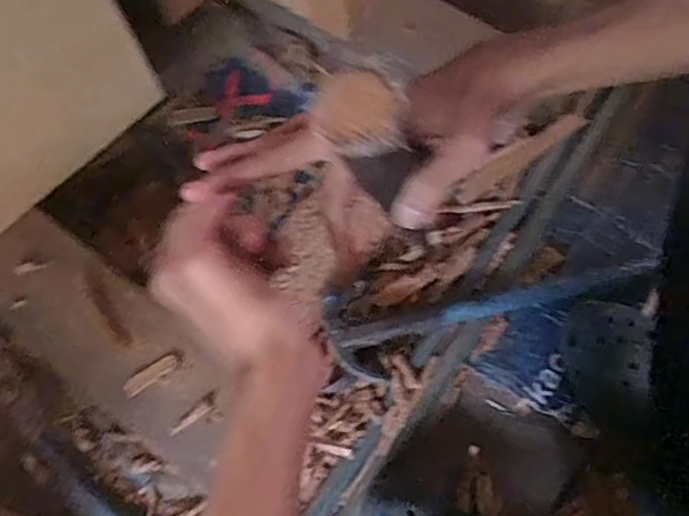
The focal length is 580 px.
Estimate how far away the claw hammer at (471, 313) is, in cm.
63.3
